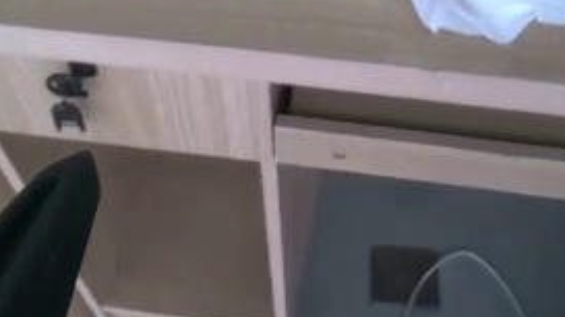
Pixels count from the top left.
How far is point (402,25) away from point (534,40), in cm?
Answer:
8.9 cm
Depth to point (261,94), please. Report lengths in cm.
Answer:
50.0 cm
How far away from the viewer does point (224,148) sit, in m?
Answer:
0.566 m
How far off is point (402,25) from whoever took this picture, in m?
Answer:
0.463 m
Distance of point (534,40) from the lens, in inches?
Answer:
17.9 in
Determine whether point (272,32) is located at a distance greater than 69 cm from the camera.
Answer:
no
